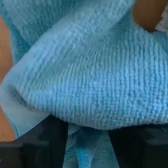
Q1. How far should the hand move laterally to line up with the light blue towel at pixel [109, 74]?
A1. 0.8 cm to the right

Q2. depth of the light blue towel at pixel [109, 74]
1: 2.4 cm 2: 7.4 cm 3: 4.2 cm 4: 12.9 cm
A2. 2: 7.4 cm

